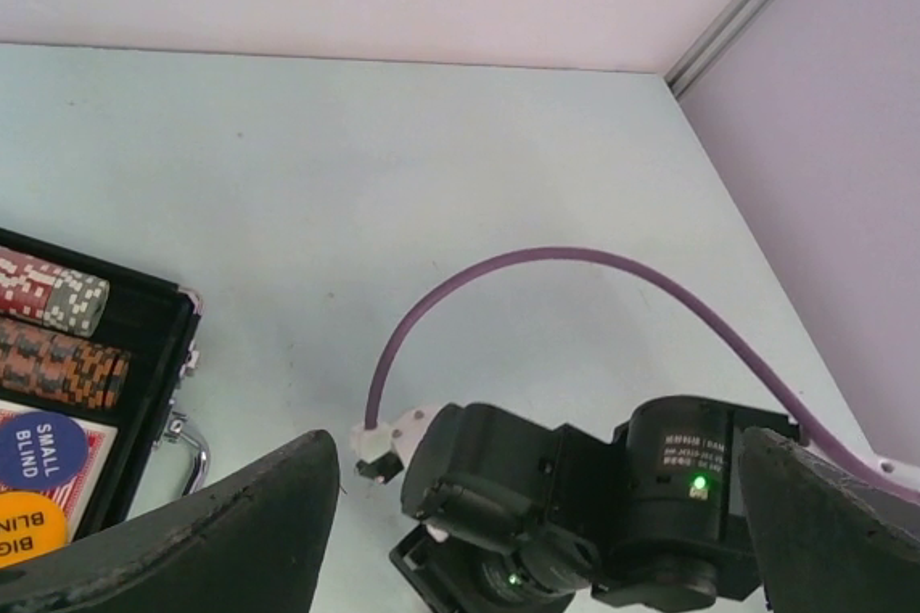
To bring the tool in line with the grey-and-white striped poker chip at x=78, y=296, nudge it left.
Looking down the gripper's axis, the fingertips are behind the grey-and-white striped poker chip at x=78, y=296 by 21.7 cm.
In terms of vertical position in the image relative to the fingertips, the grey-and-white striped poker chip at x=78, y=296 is further up.
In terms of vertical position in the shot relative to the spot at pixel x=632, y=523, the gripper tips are further up.
